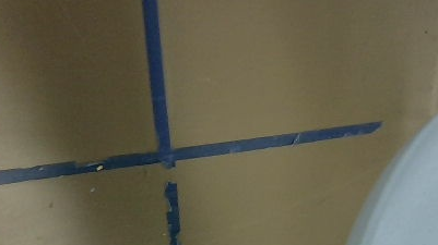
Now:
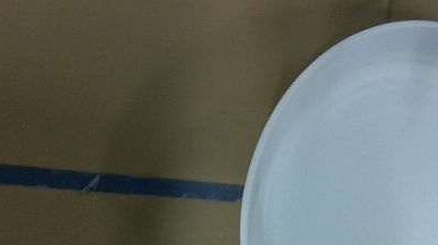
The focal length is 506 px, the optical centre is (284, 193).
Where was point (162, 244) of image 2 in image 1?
[335, 167]
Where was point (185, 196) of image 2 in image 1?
[346, 136]
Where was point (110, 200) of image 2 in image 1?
[308, 147]
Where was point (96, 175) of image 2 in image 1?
[300, 134]
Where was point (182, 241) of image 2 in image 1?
[346, 163]
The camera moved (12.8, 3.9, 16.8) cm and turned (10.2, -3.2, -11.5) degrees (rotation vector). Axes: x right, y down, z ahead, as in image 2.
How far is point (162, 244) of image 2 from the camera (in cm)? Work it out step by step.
Same point in image 1: (335, 167)
Lens distortion: small
Without the rotation = (335, 167) rotated by (-10.2, 3.2, 11.5) degrees = (359, 271)
Parallax in x = 359 - 162 = 197 px
Pixels from centre = 359 - 284 = 75 px
Depth = (focal length · move right - pixels from centre · move ahead) / parallax = (506 · 12.8 - 75 · 16.8) / 197 = (6476.8 - 1260) / 197 = 5216.8 / 197 = 26.5 cm
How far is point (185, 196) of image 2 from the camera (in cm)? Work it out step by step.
Same point in image 1: (346, 136)
Lens distortion: small
Without the rotation = (346, 136) rotated by (-10.2, 3.2, 11.5) degrees = (376, 242)
Parallax in x = 376 - 185 = 191 px
Pixels from centre = 376 - 284 = 92 px
Depth = (focal length · move right - pixels from centre · move ahead) / parallax = (506 · 12.8 - 92 · 16.8) / 191 = (6476.8 - 1545.6) / 191 = 4931.2 / 191 = 25.8 cm
